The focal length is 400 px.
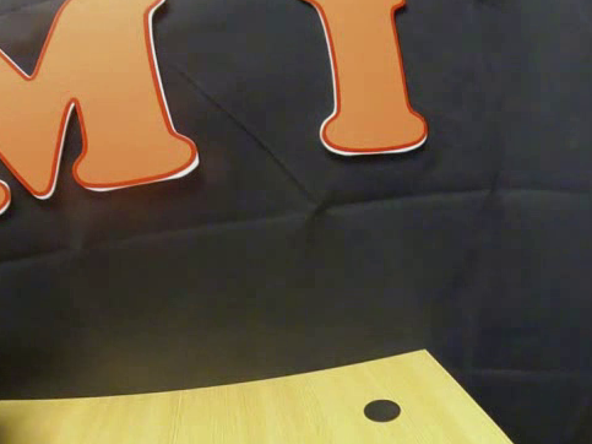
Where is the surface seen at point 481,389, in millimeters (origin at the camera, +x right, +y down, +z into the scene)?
(408, 354, 686)

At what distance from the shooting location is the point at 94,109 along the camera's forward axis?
1.291ft

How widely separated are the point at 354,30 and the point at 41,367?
71.2cm

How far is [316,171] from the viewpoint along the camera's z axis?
1.589 feet

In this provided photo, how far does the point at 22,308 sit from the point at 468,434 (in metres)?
0.663

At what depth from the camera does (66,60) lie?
1.201 feet

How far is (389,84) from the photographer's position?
18.61 inches

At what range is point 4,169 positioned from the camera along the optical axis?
0.381 m

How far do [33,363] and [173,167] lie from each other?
0.413m

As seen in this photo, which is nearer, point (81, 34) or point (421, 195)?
point (81, 34)

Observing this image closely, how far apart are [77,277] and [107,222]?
3.93 inches

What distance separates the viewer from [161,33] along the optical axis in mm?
389

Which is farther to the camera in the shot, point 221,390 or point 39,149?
point 221,390

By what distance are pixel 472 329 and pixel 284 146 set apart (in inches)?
18.68

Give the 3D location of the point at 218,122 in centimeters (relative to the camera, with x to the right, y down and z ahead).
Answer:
(-8.2, -13.3, 43.8)

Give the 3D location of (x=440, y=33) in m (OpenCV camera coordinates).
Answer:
(0.220, -0.301, 0.470)

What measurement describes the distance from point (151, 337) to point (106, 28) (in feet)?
1.546

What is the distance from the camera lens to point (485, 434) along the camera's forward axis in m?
0.422

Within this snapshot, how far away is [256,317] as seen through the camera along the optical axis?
20.91 inches

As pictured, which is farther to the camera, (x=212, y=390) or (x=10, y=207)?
(x=212, y=390)

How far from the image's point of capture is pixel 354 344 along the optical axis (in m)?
0.588
